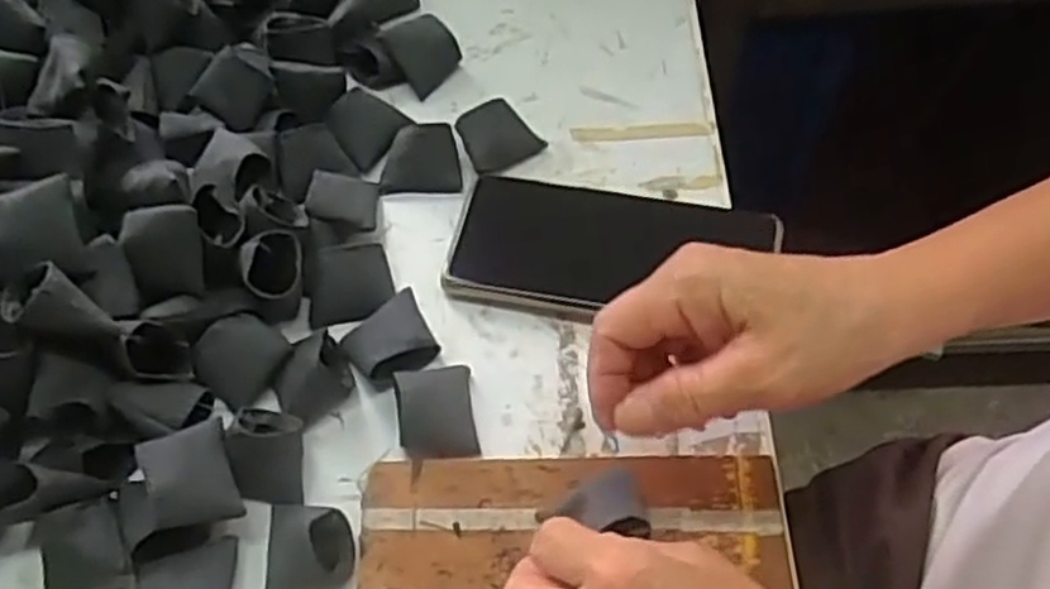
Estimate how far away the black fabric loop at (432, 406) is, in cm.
41.1
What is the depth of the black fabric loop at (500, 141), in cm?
49.3
